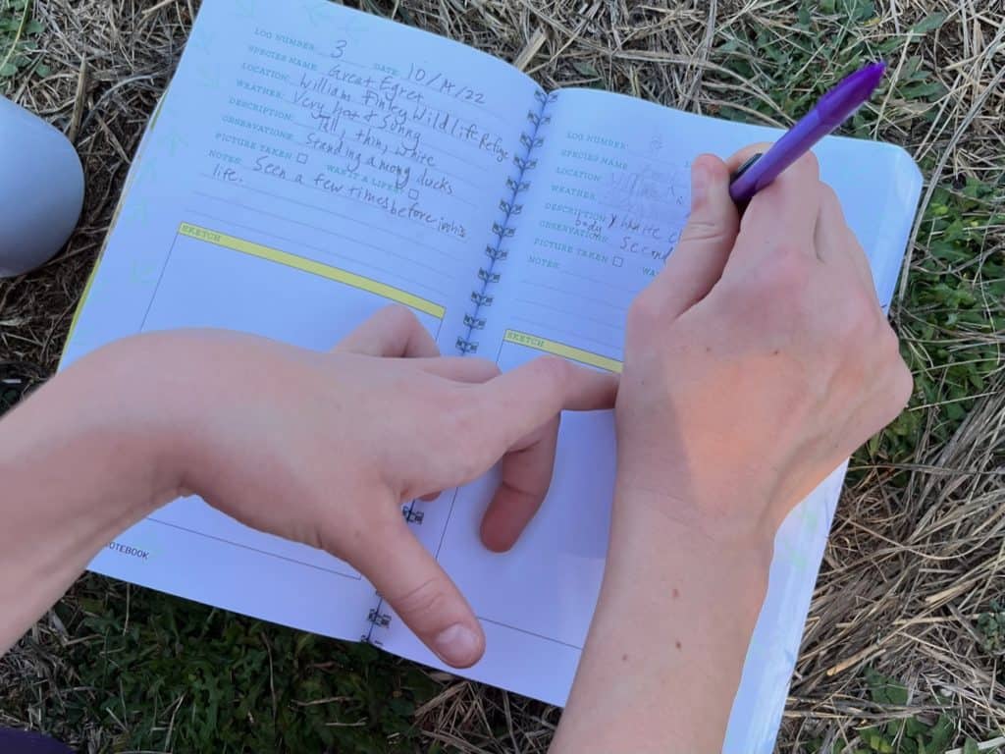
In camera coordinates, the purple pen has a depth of fifteen inches.
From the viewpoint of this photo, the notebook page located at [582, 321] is eighteen inches away.
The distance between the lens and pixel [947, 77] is twenty inches.
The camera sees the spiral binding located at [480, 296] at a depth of eighteen inches.
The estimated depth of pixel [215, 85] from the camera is eighteen inches.
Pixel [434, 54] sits eighteen inches from the camera.
